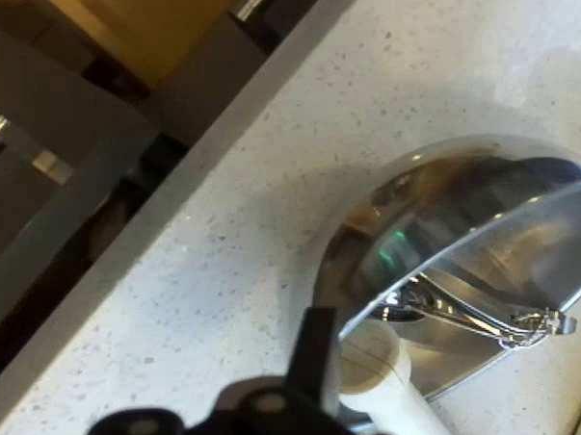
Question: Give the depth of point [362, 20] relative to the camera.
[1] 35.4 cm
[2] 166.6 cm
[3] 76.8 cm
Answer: [1]

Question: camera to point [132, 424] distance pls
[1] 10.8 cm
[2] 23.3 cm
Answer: [1]

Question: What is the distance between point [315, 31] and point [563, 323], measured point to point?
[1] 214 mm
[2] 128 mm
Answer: [1]

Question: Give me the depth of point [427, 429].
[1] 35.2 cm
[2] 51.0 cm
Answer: [1]

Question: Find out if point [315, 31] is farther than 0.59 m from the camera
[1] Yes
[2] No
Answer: [2]

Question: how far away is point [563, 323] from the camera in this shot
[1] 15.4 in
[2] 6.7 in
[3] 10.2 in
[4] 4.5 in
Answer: [1]

